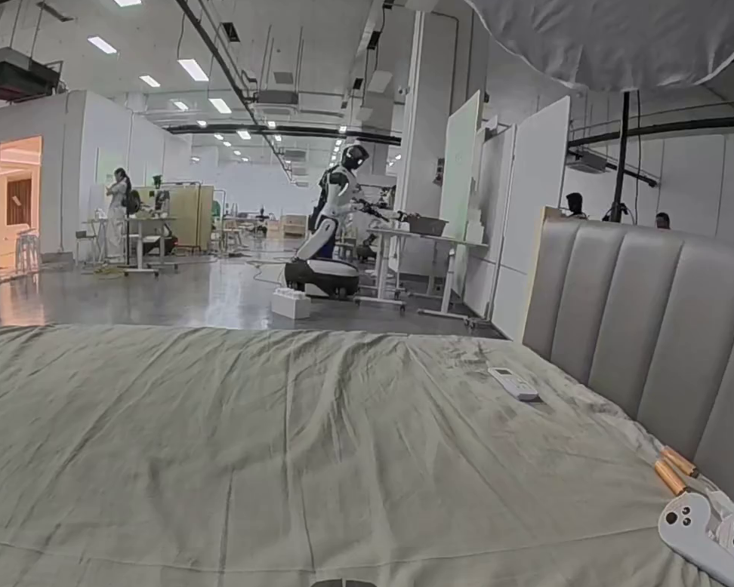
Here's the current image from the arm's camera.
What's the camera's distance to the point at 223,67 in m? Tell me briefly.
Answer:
Looks like 6.78 m.
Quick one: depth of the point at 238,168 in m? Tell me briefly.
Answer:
That's 7.08 m.
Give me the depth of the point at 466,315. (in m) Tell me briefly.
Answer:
Roughly 3.92 m from the viewpoint.
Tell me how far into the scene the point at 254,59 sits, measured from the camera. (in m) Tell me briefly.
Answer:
Looks like 7.24 m.
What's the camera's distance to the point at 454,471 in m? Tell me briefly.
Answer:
I'd estimate 0.46 m.
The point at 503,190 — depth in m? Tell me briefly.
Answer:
It's about 3.51 m away.
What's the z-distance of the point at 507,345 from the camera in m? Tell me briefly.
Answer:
Close to 1.08 m.
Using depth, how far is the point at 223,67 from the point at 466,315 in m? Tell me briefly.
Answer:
Roughly 6.13 m in a straight line.
